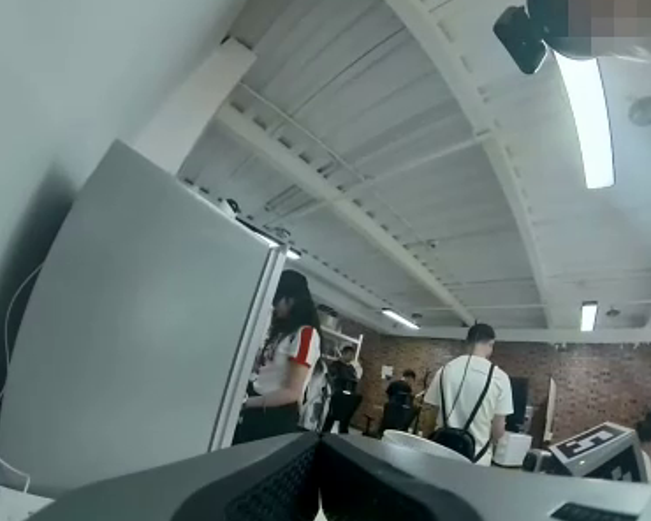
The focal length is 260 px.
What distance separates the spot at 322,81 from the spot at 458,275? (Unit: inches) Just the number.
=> 121.7
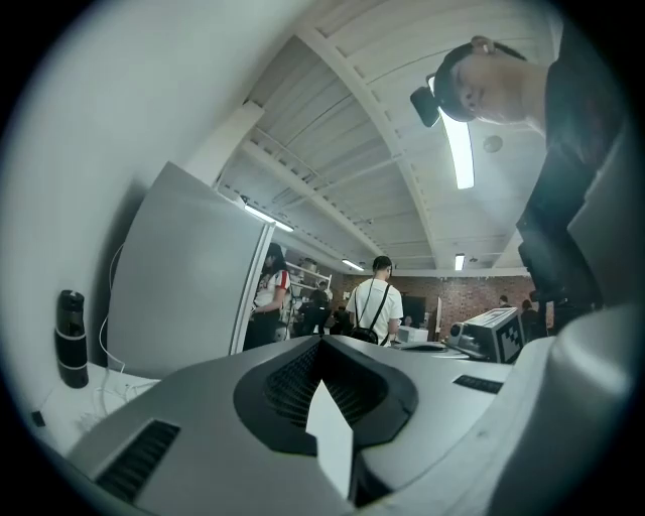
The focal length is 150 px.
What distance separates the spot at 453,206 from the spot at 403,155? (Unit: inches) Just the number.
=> 57.5
